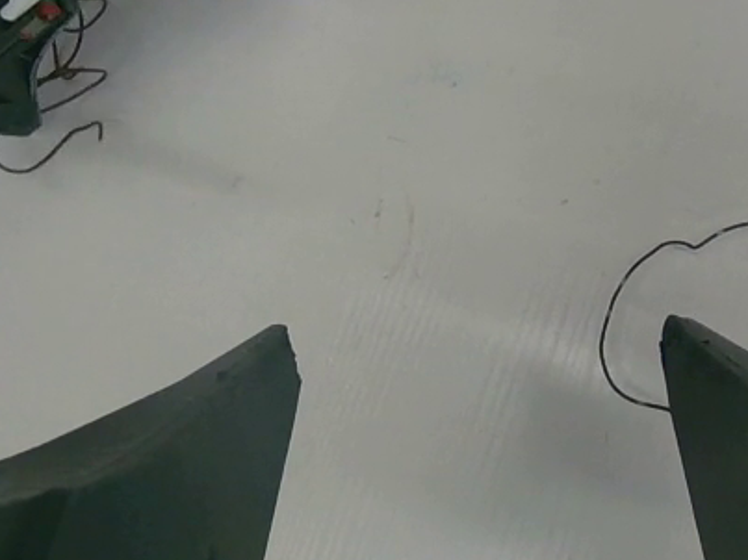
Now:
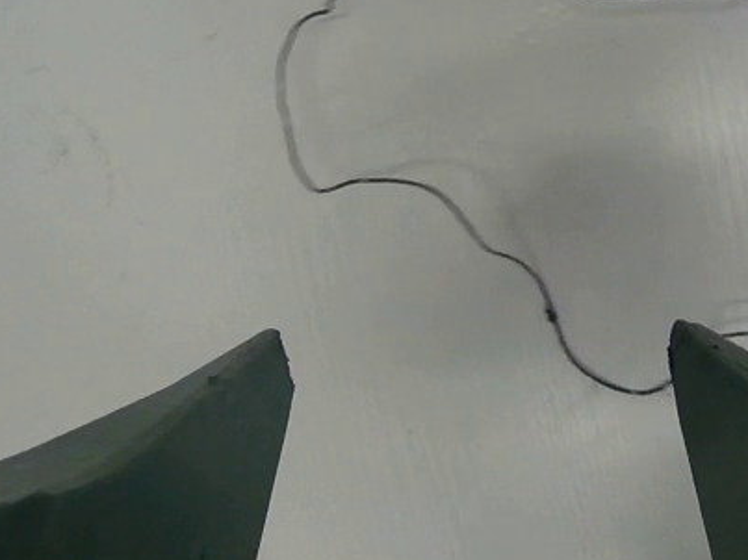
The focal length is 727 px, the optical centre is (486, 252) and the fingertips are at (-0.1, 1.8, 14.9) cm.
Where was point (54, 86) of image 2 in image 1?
[406, 162]
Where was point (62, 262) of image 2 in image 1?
[314, 300]
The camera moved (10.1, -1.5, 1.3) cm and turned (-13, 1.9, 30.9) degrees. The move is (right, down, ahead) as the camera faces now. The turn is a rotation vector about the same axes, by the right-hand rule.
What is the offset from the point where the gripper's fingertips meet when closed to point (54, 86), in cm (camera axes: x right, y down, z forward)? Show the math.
Same point in image 1: (406, 162)
Lens distortion: small
Without the rotation = (406, 162) rotated by (13, -1.9, -30.9) degrees = (296, 59)
Parallax in x = 296 − 54 = 242 px
Pixels from centre = 296 − 486 = -190 px
Depth = (focal length × move right − pixels from centre × move ahead) / parallax = (727 × 10.1 − (-190) × 1.3) / 242 = (7342.7 − (-247)) / 242 = 7589.7 / 242 = 31.4 cm
Right of the camera ≈ -18.9 cm
Down from the camera ≈ -7.3 cm
From the fingertips = (right, down, depth) − fingertips = (-18.9, -7.3, 31.4) − (-0.1, 1.8, 14.9) = (-18.8, -9.1, 16.5) cm
Between the fingers? no
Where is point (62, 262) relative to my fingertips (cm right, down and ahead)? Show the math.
Same point in image 1: (314, 300)
Lens distortion: small
Without the rotation = (314, 300) rotated by (13, -1.9, -30.9) degrees = (296, 231)
Parallax in x = 296 − 62 = 234 px
Pixels from centre = 296 − 486 = -190 px
Depth = (focal length × move right − pixels from centre × move ahead) / parallax = (727 × 10.1 − (-190) × 1.3) / 234 = (7342.7 − (-247)) / 234 = 7589.7 / 234 = 32.4 cm
Right of the camera ≈ -19.1 cm
Down from the camera ≈ 0.4 cm
From the fingertips = (right, down, depth) − fingertips = (-19.1, 0.4, 32.4) − (-0.1, 1.8, 14.9) = (-19.0, -1.4, 17.5) cm
Between the fingers? no
